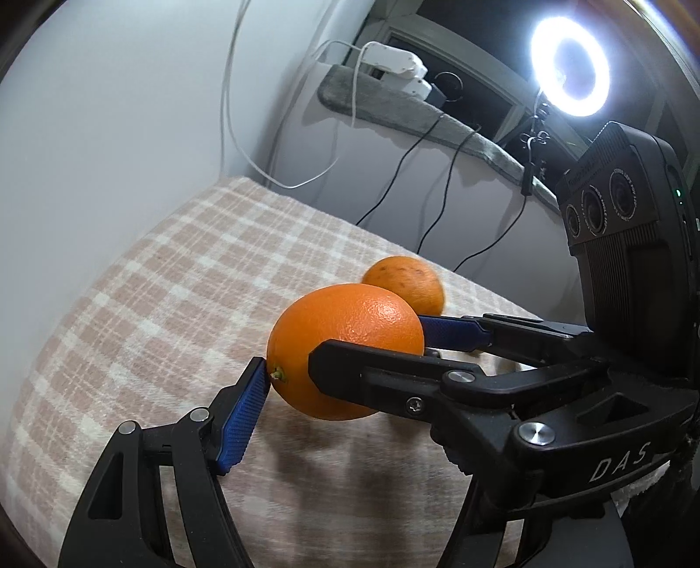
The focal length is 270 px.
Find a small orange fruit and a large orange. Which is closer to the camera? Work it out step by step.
Small orange fruit: pixel (411, 278), depth ~ 20.2 cm
Large orange: pixel (363, 314), depth ~ 10.5 cm
Depths: 10.5 < 20.2
Answer: large orange
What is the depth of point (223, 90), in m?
0.194
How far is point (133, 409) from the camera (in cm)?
10.1
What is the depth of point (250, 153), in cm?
35.7
